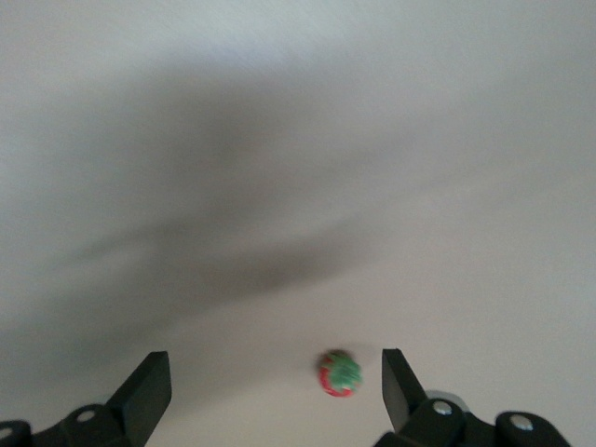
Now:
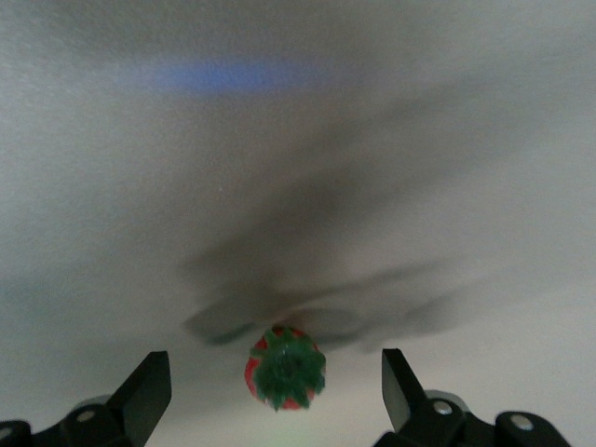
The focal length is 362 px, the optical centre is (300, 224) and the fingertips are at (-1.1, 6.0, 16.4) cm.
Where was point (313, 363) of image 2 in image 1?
[357, 370]
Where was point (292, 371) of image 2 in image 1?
[349, 373]
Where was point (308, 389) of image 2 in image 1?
[356, 384]
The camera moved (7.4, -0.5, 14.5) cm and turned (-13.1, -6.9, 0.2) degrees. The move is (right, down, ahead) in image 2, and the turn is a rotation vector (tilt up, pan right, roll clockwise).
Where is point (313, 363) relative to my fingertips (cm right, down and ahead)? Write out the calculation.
Same point in image 1: (357, 370)
Lens distortion: small
With the camera's turn undone = (357, 370) rotated by (13.1, 6.9, -0.2) degrees = (398, 283)
Disparity in x = 398 - 313 = 85 px
Pixels from centre = 398 - 300 = 98 px
Depth = (focal length · move right - pixels from centre · move ahead) / disparity = (362 · 7.4 - 98 · 14.5) / 85 = (2678.8 - 1421) / 85 = 1257.8 / 85 = 14.8 cm
Right of the camera = (x - centre x) · depth / focal length = (313 - 300) · 14.8 / 362 = 0.5 cm
Down from the camera = (y - centre y) · depth / focal length = (363 - 224) · 14.8 / 362 = 5.7 cm
Offset = (right, down, depth) - fingertips = (0.5, 5.7, 14.8) - (-1.1, 6.0, 16.4) = (1.6, -0.3, -1.6) cm
If I closed now, would that point be between the fingertips? yes
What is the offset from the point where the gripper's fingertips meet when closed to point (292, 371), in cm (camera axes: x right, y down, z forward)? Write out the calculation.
Same point in image 1: (349, 373)
Lens distortion: small
With the camera's turn undone = (349, 373) rotated by (13.1, 6.9, -0.2) degrees = (390, 285)
Disparity in x = 390 - 292 = 98 px
Pixels from centre = 390 - 300 = 90 px
Depth = (focal length · move right - pixels from centre · move ahead) / disparity = (362 · 7.4 - 90 · 14.5) / 98 = (2678.8 - 1305) / 98 = 1373.8 / 98 = 14.0 cm
Right of the camera = (x - centre x) · depth / focal length = (292 - 300) · 14.0 / 362 = -0.3 cm
Down from the camera = (y - centre y) · depth / focal length = (371 - 224) · 14.0 / 362 = 5.7 cm
Offset = (right, down, depth) - fingertips = (-0.3, 5.7, 14.0) - (-1.1, 6.0, 16.4) = (0.8, -0.3, -2.4) cm
If I closed now, would that point be between the fingertips? yes
